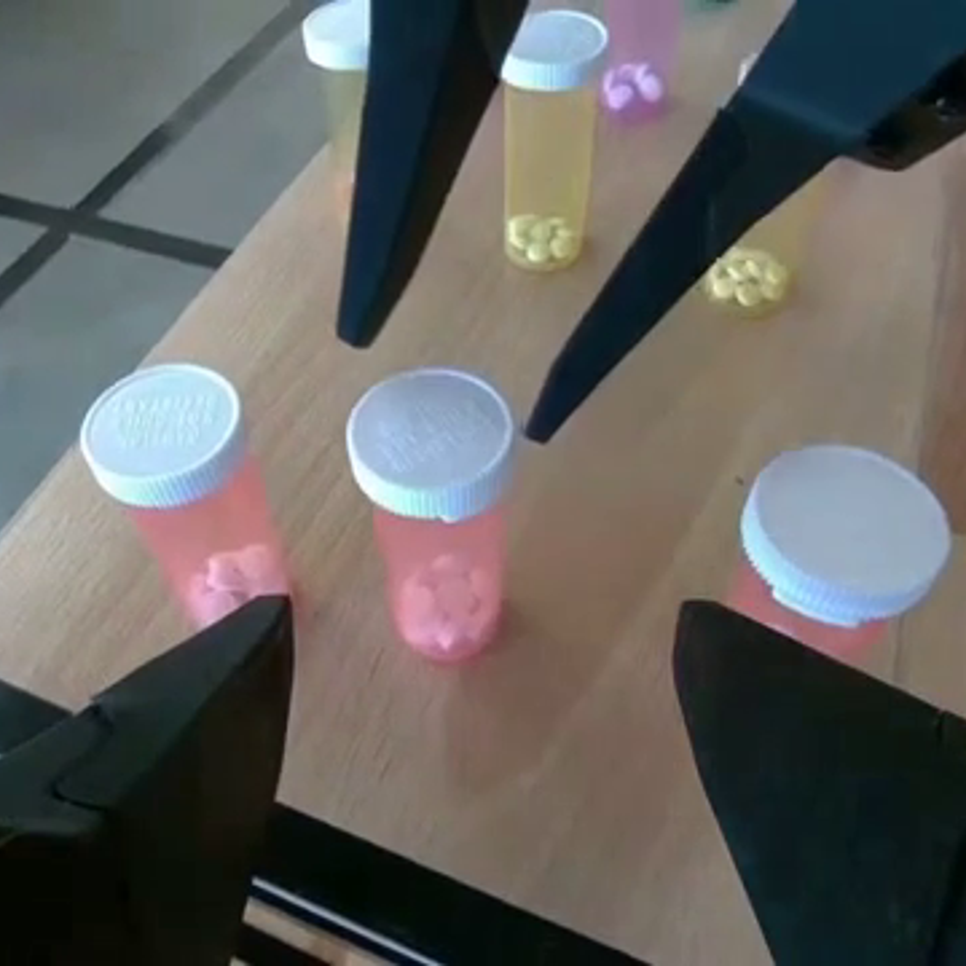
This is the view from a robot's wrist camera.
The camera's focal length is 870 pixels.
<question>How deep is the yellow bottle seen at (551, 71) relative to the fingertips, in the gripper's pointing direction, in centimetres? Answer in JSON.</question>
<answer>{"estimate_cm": 13.1}</answer>
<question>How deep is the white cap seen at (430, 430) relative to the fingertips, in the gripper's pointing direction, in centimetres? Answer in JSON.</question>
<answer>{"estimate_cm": 3.7}</answer>
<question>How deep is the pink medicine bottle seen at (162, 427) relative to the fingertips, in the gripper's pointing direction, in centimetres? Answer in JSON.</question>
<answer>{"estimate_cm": 4.2}</answer>
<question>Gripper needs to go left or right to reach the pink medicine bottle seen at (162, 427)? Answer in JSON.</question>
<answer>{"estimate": "left"}</answer>
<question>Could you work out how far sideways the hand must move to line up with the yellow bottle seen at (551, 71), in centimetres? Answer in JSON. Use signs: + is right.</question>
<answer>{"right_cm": 2.0}</answer>
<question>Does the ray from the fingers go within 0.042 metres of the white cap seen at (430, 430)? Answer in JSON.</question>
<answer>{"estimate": true}</answer>
